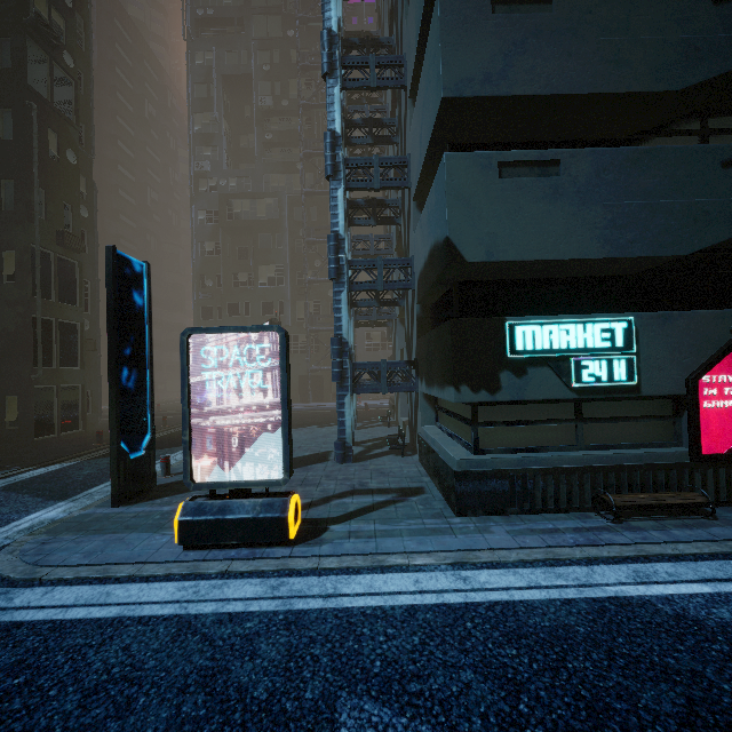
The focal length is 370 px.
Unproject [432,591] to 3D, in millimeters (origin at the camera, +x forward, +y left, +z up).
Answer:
(4379, -801, -2703)

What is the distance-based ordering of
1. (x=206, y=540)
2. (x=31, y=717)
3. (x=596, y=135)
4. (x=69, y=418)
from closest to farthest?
(x=31, y=717) → (x=206, y=540) → (x=596, y=135) → (x=69, y=418)

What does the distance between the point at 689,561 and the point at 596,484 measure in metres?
1.66

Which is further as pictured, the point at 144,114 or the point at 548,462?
the point at 144,114

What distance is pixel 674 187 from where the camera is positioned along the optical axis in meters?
6.61

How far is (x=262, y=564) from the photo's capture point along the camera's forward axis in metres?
5.11

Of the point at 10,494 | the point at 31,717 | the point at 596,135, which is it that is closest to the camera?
the point at 31,717

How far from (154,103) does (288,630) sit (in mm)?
70734

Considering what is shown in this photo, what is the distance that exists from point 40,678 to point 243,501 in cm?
270

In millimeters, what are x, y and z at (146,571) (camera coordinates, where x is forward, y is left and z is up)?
(5039, 3016, -2827)

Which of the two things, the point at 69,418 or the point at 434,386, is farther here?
the point at 69,418

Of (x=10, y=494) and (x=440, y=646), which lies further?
(x=10, y=494)

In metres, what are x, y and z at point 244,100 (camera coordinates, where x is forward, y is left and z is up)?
(37.38, 12.44, 27.16)

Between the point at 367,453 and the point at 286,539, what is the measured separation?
6.33m

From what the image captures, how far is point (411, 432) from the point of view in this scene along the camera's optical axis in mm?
12797

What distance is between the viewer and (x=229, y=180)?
34.3 metres

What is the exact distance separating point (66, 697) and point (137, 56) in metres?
71.3

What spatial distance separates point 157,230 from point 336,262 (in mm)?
54483

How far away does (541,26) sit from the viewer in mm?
6645

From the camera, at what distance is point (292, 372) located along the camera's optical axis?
34.0m

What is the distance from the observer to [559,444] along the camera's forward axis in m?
6.87

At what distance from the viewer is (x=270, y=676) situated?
323 cm

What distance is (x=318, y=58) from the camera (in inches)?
1310
